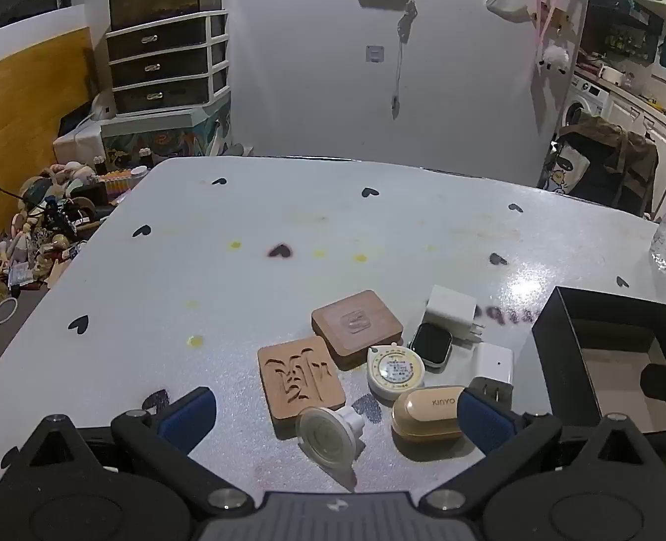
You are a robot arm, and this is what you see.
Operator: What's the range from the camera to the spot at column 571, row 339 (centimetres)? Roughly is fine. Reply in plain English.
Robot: 28 cm.
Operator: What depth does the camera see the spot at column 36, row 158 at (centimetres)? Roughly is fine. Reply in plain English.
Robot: About 83 cm.
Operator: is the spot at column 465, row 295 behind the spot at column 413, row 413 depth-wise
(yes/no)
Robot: Yes
